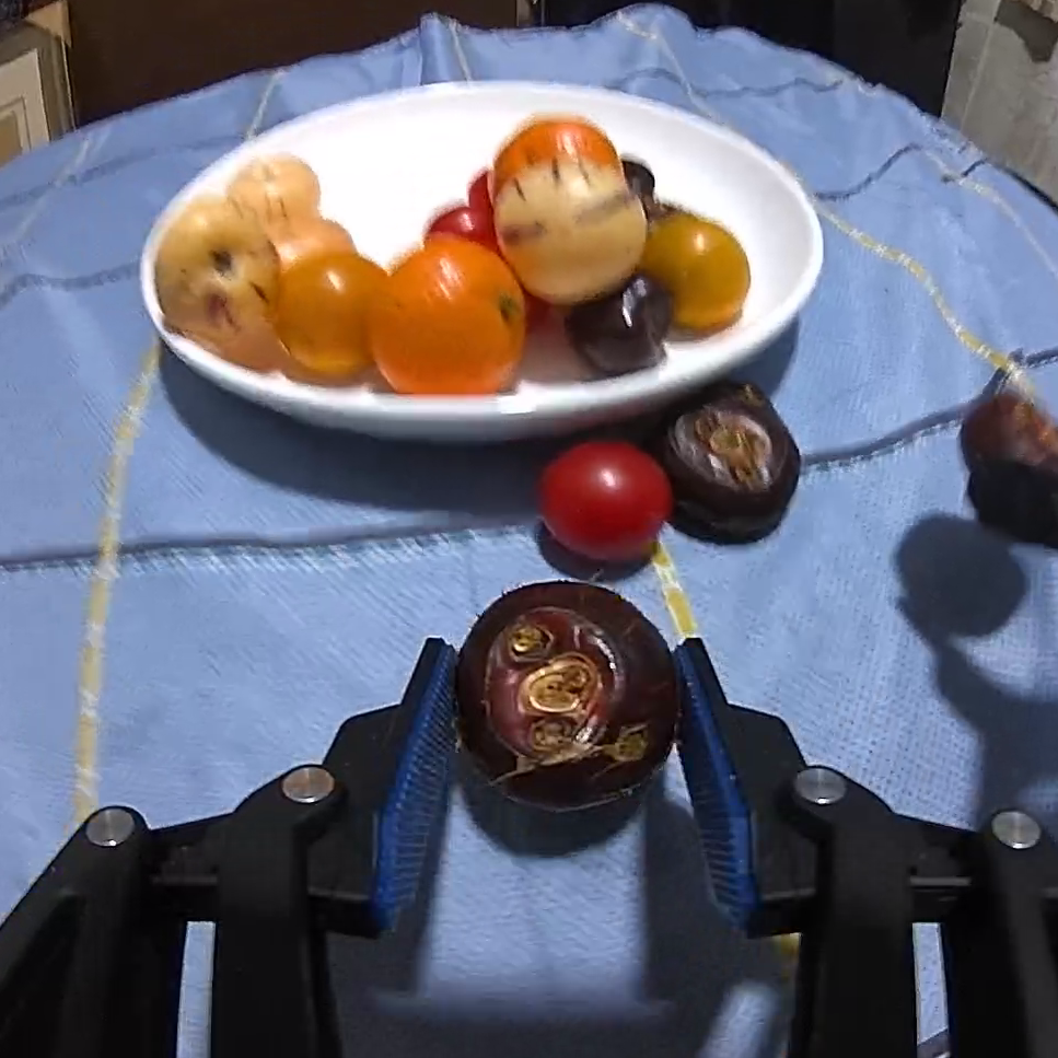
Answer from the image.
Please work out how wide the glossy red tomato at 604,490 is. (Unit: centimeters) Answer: Somewhere near 3.2 cm.
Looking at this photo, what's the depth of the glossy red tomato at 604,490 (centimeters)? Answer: Approximately 15.7 cm.
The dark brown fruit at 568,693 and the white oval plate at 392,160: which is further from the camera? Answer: Probably the white oval plate.
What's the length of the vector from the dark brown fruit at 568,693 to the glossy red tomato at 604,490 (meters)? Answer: Close to 0.062 m.
